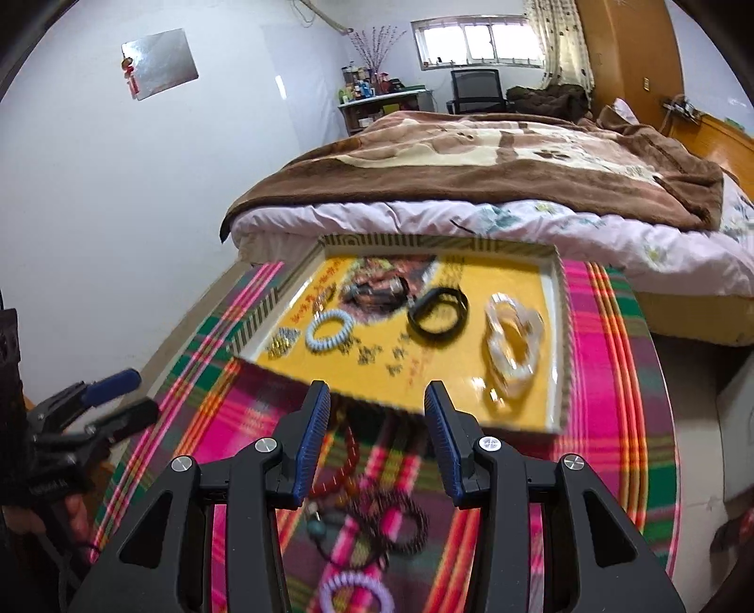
Confirm or deny: the black wristband at (433, 296) is wider than 0.028m.
yes

At what distance from the camera does the bright plaid cloth appear, in m? Answer in a sentence.
The bright plaid cloth lies at roughly 0.279m from the camera.

What's the depth to the black wristband at (433, 296), in m? Answer in a sentence.
Along the camera's viewing axis, the black wristband at (433, 296) is 0.294m out.

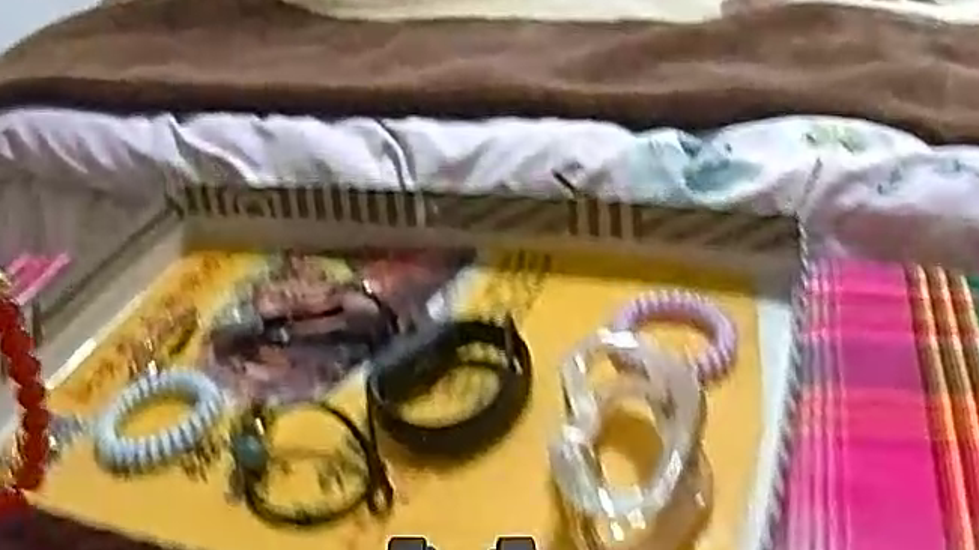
At what distance from the camera does the black wristband at (427, 353) appear, in m? Answer in a sentence.
The black wristband at (427, 353) lies at roughly 0.356m from the camera.

